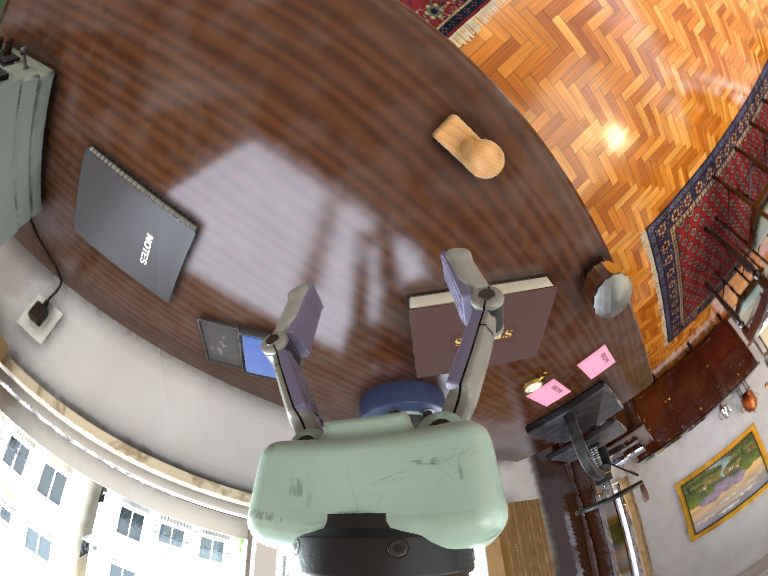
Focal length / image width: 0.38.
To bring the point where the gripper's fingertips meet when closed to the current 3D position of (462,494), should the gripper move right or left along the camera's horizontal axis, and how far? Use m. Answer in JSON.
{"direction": "right", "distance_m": 0.016}

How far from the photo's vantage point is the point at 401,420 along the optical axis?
0.060 metres

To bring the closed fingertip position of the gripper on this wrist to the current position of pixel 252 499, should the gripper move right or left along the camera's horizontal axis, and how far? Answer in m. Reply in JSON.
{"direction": "left", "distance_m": 0.026}

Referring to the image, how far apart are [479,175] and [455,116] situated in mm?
68

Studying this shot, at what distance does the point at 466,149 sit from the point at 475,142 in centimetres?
1.0

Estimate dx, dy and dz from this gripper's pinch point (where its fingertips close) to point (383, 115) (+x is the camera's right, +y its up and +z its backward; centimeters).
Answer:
(0.2, 16.0, -10.3)

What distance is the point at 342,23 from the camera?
0.174m

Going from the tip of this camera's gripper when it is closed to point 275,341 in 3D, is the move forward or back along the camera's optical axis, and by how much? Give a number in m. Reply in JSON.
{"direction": "back", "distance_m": 0.025}

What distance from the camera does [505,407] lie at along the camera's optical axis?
59.6 centimetres

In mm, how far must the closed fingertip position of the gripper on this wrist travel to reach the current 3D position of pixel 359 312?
258

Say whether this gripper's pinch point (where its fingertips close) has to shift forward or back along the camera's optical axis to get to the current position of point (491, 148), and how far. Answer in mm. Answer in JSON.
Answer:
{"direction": "forward", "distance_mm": 58}

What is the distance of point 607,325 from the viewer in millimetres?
437

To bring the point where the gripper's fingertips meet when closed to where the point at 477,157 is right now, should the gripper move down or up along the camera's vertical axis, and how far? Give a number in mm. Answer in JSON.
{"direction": "up", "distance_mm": 99}

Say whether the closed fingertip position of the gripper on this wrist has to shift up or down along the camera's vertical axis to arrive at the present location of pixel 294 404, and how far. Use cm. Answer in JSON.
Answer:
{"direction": "down", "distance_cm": 3.2}

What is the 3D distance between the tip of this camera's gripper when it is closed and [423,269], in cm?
22.1

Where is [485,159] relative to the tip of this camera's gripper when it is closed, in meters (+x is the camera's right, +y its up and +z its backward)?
(0.077, 0.097, -0.061)

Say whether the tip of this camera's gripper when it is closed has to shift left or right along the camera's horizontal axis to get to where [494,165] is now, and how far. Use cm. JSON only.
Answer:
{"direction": "right", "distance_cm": 8.5}

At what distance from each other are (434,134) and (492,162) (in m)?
0.072

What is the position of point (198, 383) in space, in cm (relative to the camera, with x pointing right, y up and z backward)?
(-36.9, -19.0, -47.3)

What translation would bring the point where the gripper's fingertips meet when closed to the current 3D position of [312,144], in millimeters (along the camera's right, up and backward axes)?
(-66, 139, -117)
